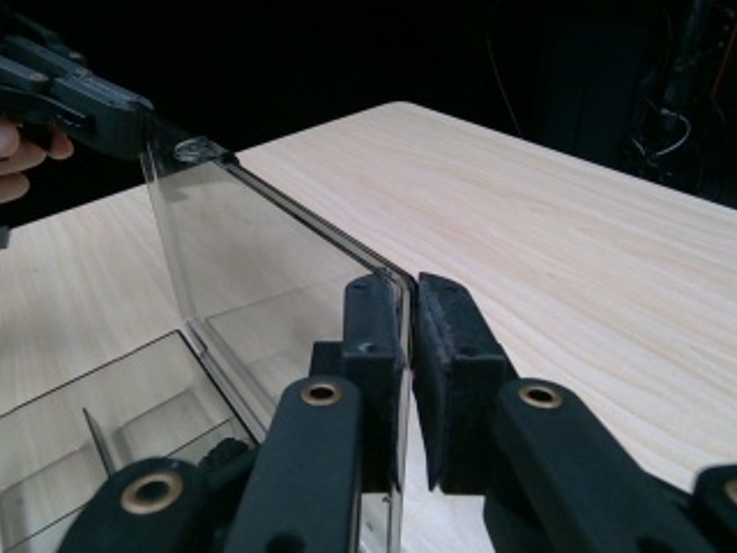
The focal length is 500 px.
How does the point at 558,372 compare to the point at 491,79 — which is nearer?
the point at 558,372

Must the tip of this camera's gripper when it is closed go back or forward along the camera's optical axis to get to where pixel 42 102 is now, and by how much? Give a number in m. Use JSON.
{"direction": "forward", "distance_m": 0.099}

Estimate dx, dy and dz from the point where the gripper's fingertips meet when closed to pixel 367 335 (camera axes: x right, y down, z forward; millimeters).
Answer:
(-5, 3, -35)

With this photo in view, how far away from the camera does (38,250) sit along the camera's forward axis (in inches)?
17.58

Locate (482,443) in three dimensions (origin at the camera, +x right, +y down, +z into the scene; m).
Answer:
(0.017, 0.025, 0.074)

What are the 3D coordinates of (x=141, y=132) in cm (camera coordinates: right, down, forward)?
(-10.1, -6.4, 21.9)

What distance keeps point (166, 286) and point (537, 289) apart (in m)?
0.278

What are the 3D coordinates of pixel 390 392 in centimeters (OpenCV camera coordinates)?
(0.3, 1.7, 7.3)

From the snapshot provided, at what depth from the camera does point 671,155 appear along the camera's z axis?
56.94 inches

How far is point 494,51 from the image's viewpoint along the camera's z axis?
1337 millimetres

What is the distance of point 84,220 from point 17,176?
0.228 m

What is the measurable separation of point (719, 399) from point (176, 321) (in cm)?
33.7

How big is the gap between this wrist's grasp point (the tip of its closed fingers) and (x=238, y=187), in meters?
0.084

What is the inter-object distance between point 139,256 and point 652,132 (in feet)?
4.836

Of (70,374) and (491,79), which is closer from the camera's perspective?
(70,374)

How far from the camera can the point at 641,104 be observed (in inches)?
50.94

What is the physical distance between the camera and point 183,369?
29.2 centimetres

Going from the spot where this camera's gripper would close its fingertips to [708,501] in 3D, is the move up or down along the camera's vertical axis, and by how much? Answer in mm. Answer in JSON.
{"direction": "down", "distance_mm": 17}

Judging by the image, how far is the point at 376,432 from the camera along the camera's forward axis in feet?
0.242

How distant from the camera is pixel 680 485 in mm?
236

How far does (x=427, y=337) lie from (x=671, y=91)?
1.610 meters

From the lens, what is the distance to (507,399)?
6.7cm

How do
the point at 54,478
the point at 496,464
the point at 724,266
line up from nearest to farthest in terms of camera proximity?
the point at 496,464 → the point at 54,478 → the point at 724,266

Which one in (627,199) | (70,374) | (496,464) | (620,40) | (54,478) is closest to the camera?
(496,464)

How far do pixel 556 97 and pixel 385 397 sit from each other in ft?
4.632

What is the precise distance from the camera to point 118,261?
1.385ft

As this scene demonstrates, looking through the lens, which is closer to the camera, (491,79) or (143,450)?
(143,450)
